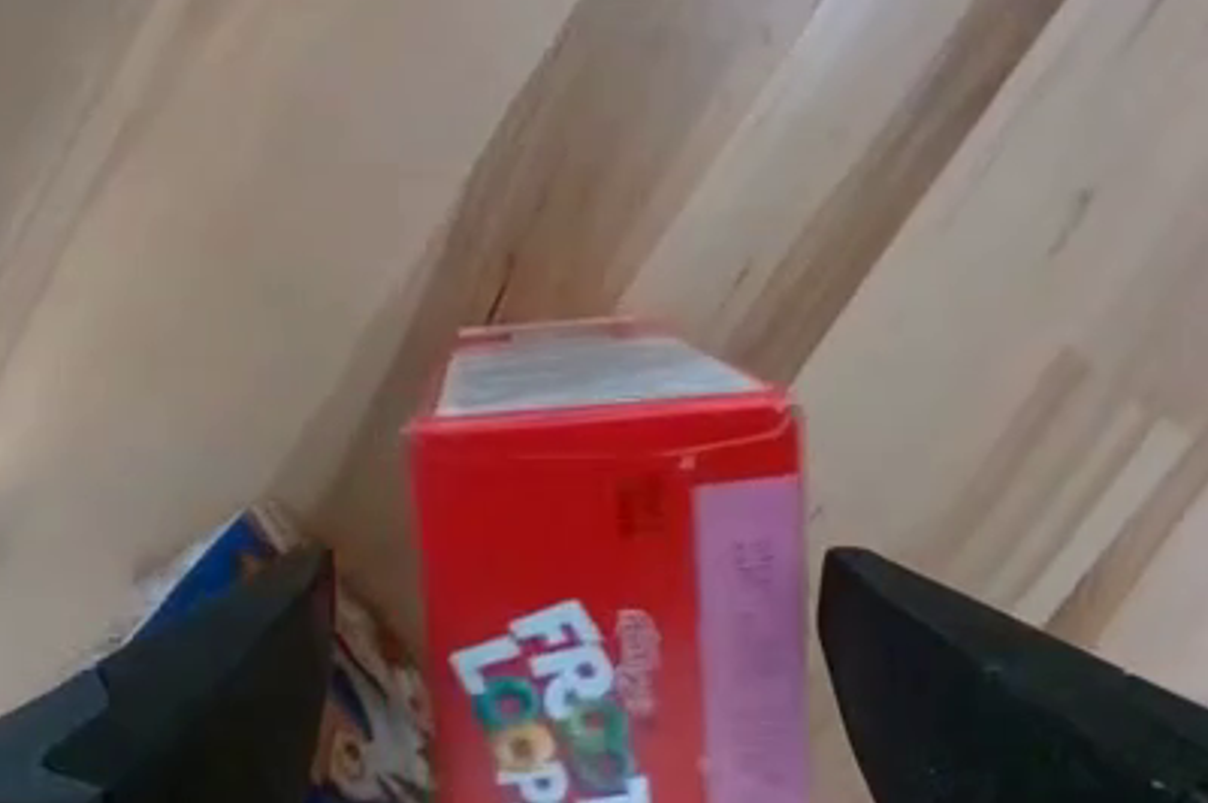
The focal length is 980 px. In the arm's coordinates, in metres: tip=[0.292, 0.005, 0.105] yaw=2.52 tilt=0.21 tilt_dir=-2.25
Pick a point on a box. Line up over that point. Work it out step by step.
Box: pixel (599, 445)
Where the gripper would land: (591, 595)
Offset right in the image ≈ -0.001 m
Offset up in the image ≈ 0.018 m
Image right, in the arm's axes = (cos(yaw), sin(yaw)) = (cos(2.52), sin(2.52)) = (-0.813, 0.582)
Image up, in the arm's axes = (-sin(yaw), cos(yaw)) = (-0.582, -0.813)
Move = offset right × image right + offset up × image up = -0.001 × (-0.813, 0.582) + 0.018 × (-0.582, -0.813) = (-0.010, -0.015) m
New position = tip + move = (0.292, 0.005) + (-0.010, -0.015) = (0.282, -0.010) m
Distance to move = √((-0.010)² + (-0.015)²) = 0.018 m
Lined up before the move (within 0.02 m)? 0.018 < 0.02, so yes
